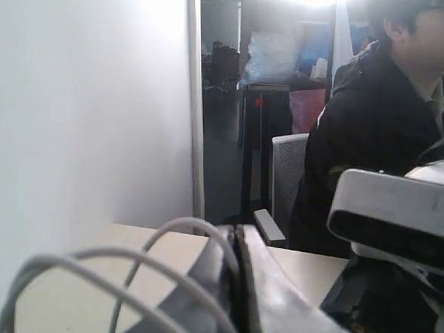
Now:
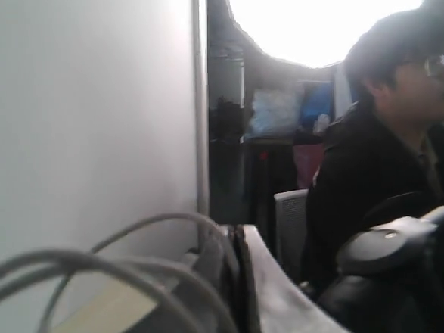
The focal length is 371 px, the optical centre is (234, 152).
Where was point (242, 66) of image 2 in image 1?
[239, 6]
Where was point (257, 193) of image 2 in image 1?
[253, 139]
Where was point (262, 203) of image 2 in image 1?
[256, 148]
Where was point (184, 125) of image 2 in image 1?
[178, 68]
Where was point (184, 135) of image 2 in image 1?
[178, 79]
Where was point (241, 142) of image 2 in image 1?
[237, 89]
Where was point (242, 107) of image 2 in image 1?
[238, 51]
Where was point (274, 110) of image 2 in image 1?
[271, 55]
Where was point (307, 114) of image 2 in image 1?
[305, 58]
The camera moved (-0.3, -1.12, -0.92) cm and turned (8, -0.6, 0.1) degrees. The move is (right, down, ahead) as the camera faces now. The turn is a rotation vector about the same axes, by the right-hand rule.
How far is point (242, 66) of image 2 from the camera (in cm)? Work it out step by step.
Match in image 1: (239, 6)
Lens distortion: small
Without the rotation = (239, 6) rotated by (-8, 0.6, -0.1) degrees = (242, 63)
Parallax in y = 63 - 66 = -3 px, too small to triangulate
Depth by eye ~ 371.3 cm
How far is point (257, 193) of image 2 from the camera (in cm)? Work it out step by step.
Match in image 1: (253, 139)
Lens distortion: small
Without the rotation = (253, 139) rotated by (-8, 0.6, -0.1) degrees = (257, 191)
Parallax in y = 191 - 193 = -2 px, too small to triangulate
Depth by eye ~ 253.4 cm
